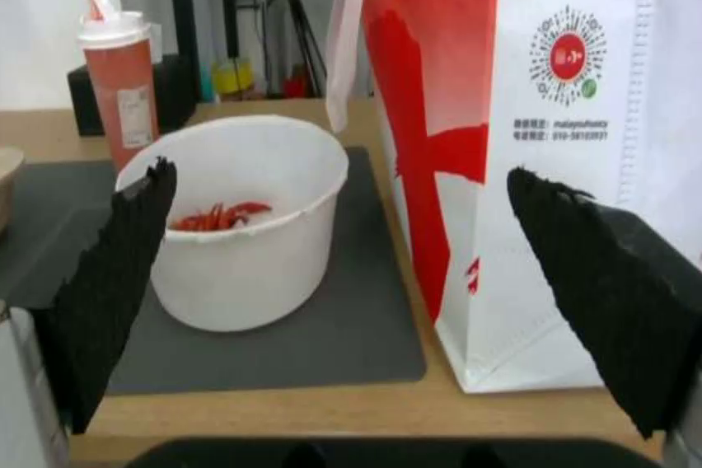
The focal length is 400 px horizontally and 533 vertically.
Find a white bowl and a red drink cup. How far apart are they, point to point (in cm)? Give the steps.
White bowl: at (241, 278), depth ≈ 33.7 cm
Red drink cup: at (114, 43), depth ≈ 46.9 cm
Difference across the image ≈ 25.0 cm
Depth difference = 46.9 − 33.7 = 13.2 cm
Distance = √(difference across the image² + depth difference²) = √(25.0² + 13.2²) = 28.3 cm
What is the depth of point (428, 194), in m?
0.309
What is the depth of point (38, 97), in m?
0.926
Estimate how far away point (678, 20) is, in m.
0.240
